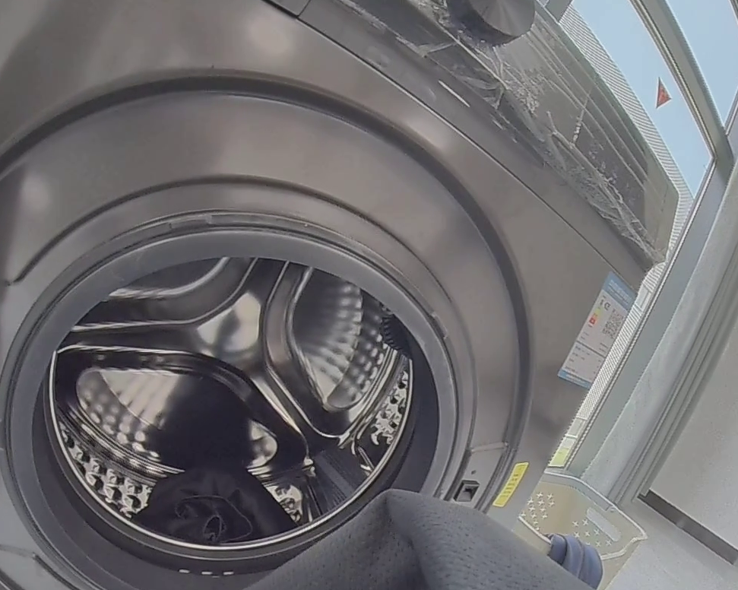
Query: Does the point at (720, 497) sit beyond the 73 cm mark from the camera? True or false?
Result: true
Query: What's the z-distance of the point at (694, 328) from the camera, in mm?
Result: 1436 mm
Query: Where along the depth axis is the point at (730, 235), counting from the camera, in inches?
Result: 55.1 in
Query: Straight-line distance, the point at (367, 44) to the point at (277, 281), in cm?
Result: 34.6 cm
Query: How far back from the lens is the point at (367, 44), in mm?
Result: 199 mm
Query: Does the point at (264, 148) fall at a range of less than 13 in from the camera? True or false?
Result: true
